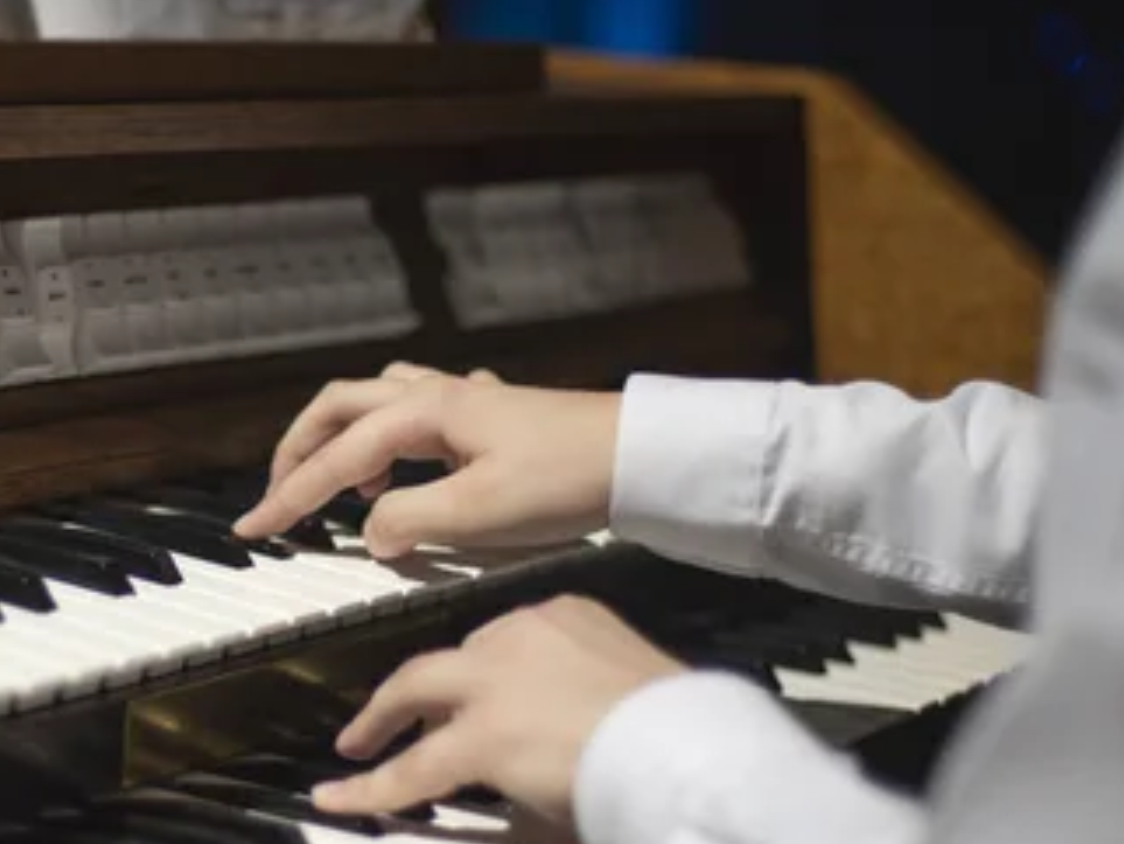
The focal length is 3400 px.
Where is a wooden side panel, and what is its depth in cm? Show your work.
Pixel: (880, 236)
Endpoints: (551, 54), (1034, 372)
Span in the image = √((1034 − 551)² + (372 − 54)²) = 578 px
Physical span ≈ 25.6 cm
Distance from the camera = focal length × physical span / span in the image = 3400 × 25.6 / 578 = 150.6 cm
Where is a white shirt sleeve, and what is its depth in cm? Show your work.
Pixel: (838, 488)
Endpoints: (618, 460), (1034, 513)
Span in the image = √((1034 − 618)² + (513 − 460)²) = 419 px
Physical span ≈ 14.0 cm
Distance from the camera = focal length × physical span / span in the image = 3400 × 14.0 / 419 = 113.6 cm
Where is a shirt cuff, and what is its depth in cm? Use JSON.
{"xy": [667, 768], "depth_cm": 89.5}
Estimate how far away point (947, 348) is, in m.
1.509
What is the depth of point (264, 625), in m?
1.026
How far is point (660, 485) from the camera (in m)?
1.123
